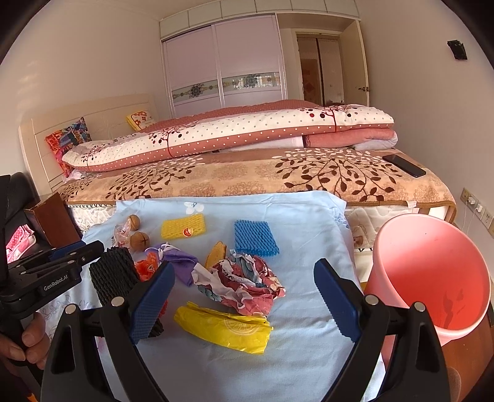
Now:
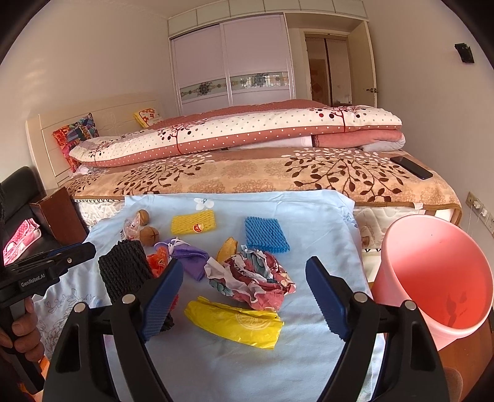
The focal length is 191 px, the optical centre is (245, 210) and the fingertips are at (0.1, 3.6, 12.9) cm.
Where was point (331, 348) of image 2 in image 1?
[324, 351]
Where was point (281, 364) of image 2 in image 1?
[272, 368]
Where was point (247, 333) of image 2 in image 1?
[236, 338]
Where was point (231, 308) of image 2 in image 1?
[219, 314]
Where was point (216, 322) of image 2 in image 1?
[205, 327]
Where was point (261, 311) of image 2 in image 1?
[249, 316]
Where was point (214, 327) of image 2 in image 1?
[203, 332]
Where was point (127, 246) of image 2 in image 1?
[115, 253]
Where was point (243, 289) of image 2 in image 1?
[230, 294]
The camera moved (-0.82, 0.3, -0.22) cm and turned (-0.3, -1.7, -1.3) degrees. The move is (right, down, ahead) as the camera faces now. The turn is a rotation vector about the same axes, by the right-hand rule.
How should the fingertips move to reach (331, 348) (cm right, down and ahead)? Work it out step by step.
In image 1: (324, 351)
Lens distortion: too large to triangulate
Estimated depth: about 13.2 cm
Right of the camera: about 8.2 cm
Down from the camera: about 13.1 cm
From the fingertips = (right, down, depth) - fingertips = (8.2, 13.1, 13.2) - (0.1, 3.6, 12.9) = (8.1, 9.5, 0.3) cm
If I closed now, would that point be between the fingertips? no
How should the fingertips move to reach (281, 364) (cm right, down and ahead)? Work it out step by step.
In image 1: (272, 368)
Lens distortion: too large to triangulate
Estimated depth: about 13.0 cm
Right of the camera: about 3.3 cm
Down from the camera: about 14.1 cm
From the fingertips = (right, down, depth) - fingertips = (3.3, 14.1, 13.0) - (0.1, 3.6, 12.9) = (3.2, 10.5, 0.1) cm
If I closed now, would that point be between the fingertips? no
